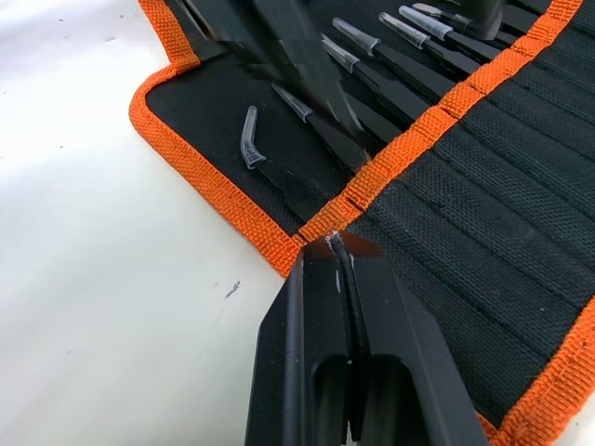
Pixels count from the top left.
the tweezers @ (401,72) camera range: 14 cm
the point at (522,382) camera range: 9 cm
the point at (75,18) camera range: 17 cm
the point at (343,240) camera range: 9 cm
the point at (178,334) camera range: 11 cm
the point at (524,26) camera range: 14 cm
